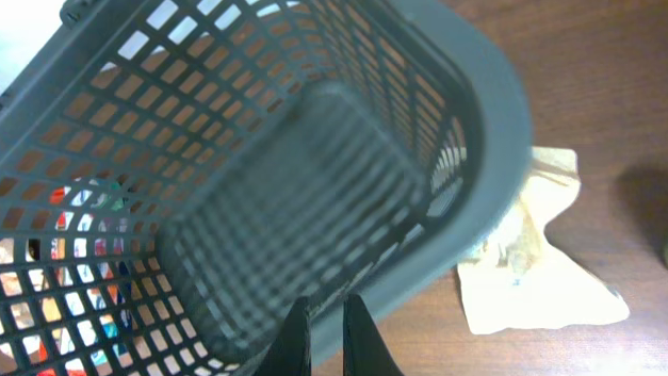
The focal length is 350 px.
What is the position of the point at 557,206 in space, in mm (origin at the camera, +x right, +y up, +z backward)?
(234, -19, -360)

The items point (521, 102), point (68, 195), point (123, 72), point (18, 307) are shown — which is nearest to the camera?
point (521, 102)

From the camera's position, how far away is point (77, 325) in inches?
14.06

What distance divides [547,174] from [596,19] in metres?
0.200

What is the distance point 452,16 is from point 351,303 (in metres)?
0.145

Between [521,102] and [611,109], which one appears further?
[611,109]

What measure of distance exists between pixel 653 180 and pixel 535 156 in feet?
0.374

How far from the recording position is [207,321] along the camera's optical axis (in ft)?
1.507

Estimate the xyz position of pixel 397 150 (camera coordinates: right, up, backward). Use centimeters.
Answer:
(7.7, 4.5, -41.6)

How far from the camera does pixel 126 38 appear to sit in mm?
282

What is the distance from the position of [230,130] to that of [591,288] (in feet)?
1.409

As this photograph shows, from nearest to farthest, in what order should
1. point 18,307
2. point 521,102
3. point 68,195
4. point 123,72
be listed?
point 521,102
point 123,72
point 18,307
point 68,195

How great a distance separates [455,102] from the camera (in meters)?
0.181

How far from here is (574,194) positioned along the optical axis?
14.10 inches

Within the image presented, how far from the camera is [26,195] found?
33.5 centimetres

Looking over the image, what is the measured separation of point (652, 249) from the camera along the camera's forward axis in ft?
1.158

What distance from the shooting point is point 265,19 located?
13.31 inches

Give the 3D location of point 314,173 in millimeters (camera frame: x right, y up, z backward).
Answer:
(-25, 19, -447)

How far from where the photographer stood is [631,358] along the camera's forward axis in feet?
1.139

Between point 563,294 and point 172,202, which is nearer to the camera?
point 563,294

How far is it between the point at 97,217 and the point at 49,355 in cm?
15.5

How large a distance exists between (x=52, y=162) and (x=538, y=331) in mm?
525

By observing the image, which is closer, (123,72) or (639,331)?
(123,72)
